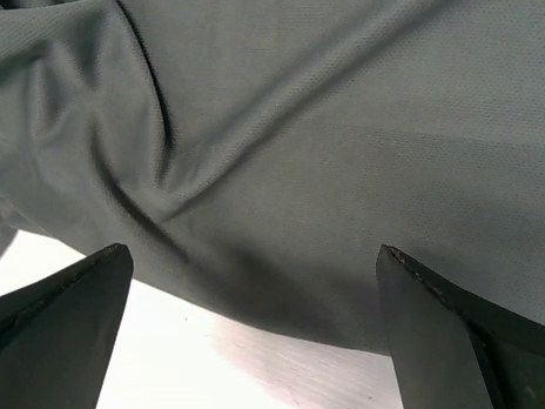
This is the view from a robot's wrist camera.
- Distance from camera: which is greater, the cloth seen at x=367, y=93 or the spot at pixel x=147, y=155? Answer in JSON.
- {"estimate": "spot at pixel x=147, y=155"}
- Distance from camera: which is greater, the spot at pixel x=145, y=188 or the spot at pixel x=475, y=239? Answer in JSON.
- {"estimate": "spot at pixel x=145, y=188"}
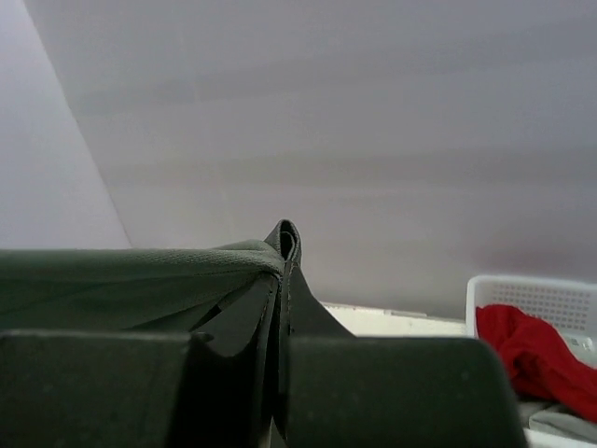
- Distance from camera: which is greater, the spot at pixel x=512, y=47 or the spot at pixel x=33, y=210? Answer in JSON.
- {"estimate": "spot at pixel x=33, y=210"}
- Distance from camera: which is greater, the spot at pixel x=193, y=302 or the spot at pixel x=510, y=194? Answer in JSON.
- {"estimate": "spot at pixel x=510, y=194"}
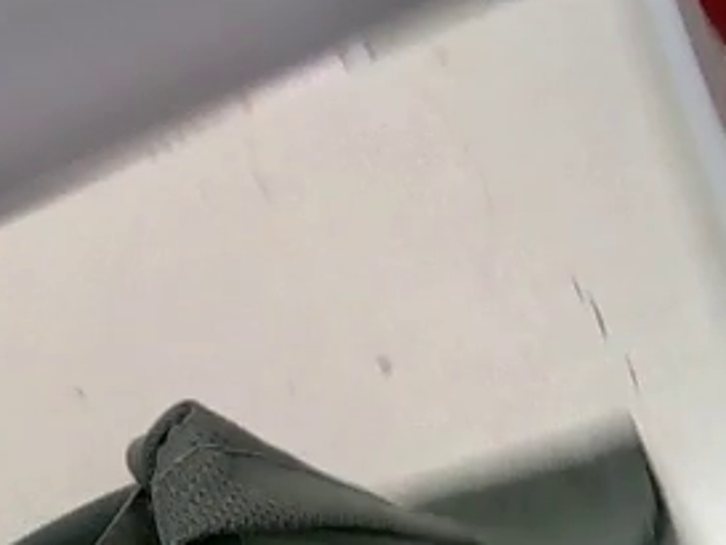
- Distance from camera: which is greater, the spot at pixel x=352, y=323 or the spot at pixel x=198, y=506? Answer in JSON.
- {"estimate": "spot at pixel x=352, y=323"}
- Distance from camera: which is greater, the spot at pixel x=11, y=208 or the spot at pixel x=264, y=400? Answer in JSON.
- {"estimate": "spot at pixel x=11, y=208"}
